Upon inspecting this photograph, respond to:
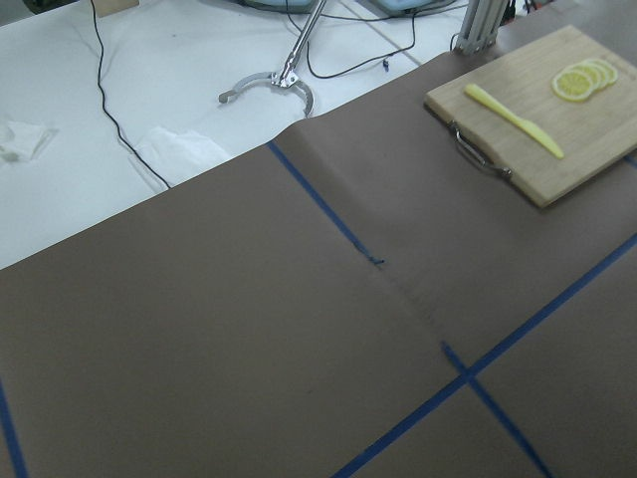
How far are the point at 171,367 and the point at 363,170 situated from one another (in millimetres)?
327

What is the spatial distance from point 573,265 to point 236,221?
0.392 m

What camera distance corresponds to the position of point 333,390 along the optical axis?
0.454 metres

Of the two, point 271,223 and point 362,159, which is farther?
point 362,159

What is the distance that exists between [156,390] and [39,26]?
84.9 centimetres

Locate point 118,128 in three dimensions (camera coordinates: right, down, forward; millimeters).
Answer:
(-336, -189, 777)

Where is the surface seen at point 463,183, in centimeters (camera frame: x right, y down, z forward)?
(18.2, -7.3, 58.5)

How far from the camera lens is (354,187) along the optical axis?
0.581 meters

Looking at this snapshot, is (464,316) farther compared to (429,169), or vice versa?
(429,169)

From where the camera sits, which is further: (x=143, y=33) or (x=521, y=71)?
(x=143, y=33)

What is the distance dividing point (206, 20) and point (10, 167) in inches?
18.18

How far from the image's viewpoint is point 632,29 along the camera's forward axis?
70.4 centimetres

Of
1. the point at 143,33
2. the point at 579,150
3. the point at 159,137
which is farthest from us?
the point at 143,33

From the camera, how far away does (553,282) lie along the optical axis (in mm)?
511

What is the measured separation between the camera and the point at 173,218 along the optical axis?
0.560 metres

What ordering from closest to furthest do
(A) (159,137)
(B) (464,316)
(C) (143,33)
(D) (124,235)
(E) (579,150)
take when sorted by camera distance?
(B) (464,316) → (D) (124,235) → (E) (579,150) → (A) (159,137) → (C) (143,33)

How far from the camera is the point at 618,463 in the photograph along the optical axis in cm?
41.6

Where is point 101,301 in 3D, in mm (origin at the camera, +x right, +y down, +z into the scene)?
(-238, 65, 505)

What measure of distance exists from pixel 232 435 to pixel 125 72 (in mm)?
703

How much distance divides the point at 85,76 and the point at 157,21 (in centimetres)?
19.2

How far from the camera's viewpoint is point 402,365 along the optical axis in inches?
18.33

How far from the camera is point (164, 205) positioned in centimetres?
56.9

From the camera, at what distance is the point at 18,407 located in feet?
1.474
